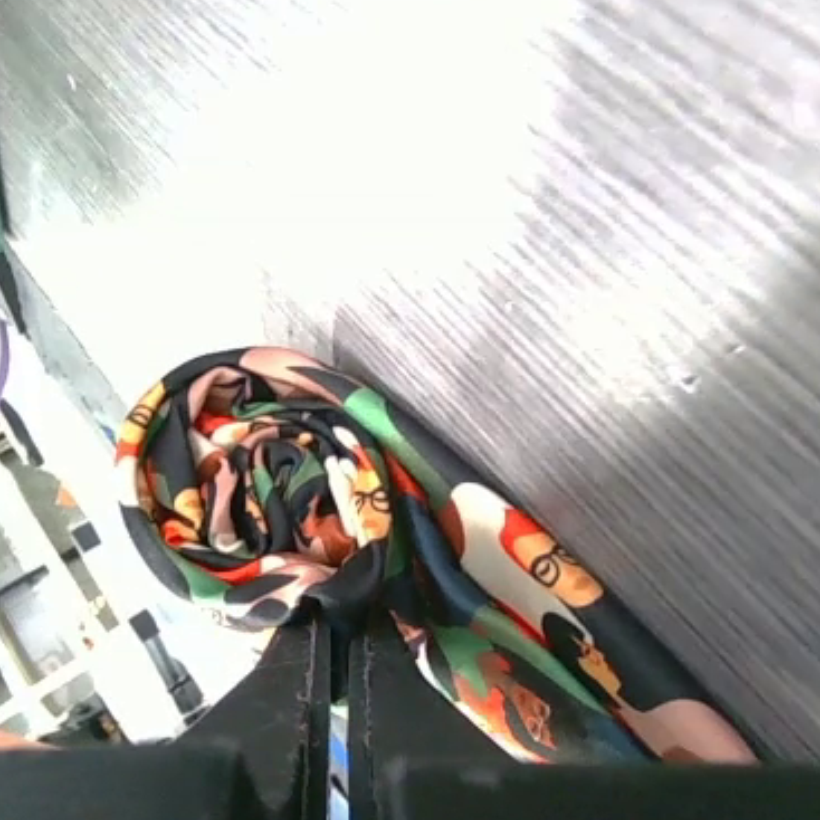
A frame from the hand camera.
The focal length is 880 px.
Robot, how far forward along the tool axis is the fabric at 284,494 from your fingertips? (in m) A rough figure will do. 0.01 meters
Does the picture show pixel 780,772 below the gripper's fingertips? yes
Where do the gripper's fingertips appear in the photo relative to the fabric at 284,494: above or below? below
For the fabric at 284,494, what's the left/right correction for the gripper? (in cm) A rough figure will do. 1 centimeter left
